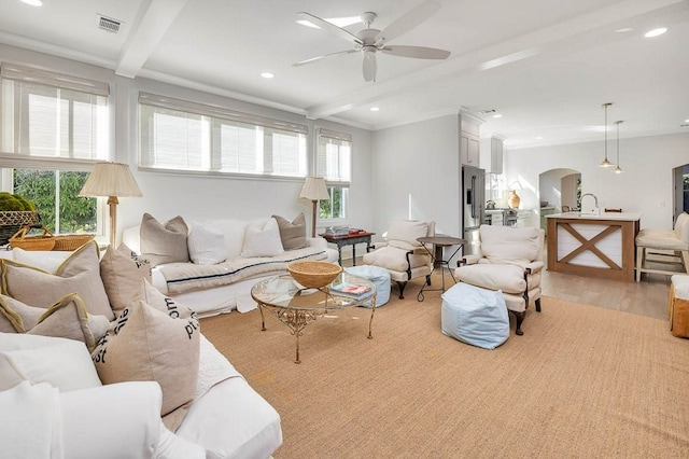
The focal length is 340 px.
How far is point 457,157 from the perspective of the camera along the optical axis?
544 cm

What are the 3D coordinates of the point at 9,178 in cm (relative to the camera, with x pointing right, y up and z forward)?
(-319, 49, 320)

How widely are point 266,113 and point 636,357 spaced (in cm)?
495

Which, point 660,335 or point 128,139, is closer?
point 660,335

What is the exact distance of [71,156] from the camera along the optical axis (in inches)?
136

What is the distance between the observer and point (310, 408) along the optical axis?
1911mm

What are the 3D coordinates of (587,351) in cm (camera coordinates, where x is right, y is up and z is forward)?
(186, -94, 258)

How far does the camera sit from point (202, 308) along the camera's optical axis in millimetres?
3330

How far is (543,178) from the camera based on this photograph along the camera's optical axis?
399 inches

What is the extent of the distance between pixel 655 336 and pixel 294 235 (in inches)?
149

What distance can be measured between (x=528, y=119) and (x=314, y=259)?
15.5ft

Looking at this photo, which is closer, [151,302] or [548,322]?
[151,302]

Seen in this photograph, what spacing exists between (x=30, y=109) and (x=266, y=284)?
285cm

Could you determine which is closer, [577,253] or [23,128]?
[23,128]

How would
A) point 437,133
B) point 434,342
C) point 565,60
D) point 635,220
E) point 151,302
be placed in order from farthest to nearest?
1. point 437,133
2. point 635,220
3. point 565,60
4. point 434,342
5. point 151,302

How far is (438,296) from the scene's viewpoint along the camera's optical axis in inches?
160

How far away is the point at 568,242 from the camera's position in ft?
17.1

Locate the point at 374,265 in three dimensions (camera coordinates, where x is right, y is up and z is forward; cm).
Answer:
(38, -46, 429)

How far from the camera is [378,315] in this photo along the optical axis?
3424 millimetres

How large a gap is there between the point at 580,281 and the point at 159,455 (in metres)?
5.42

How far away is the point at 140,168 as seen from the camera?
3.89 m

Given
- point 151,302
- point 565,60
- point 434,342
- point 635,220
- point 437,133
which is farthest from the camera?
point 437,133

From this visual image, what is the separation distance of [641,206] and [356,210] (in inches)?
248
